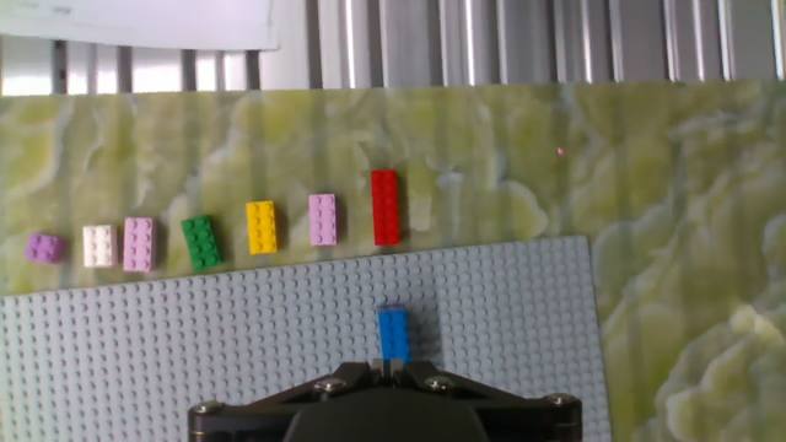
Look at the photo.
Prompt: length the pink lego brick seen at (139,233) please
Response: It's 1.3 in long.

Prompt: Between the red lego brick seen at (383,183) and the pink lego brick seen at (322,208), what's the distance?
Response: About 1.6 in.

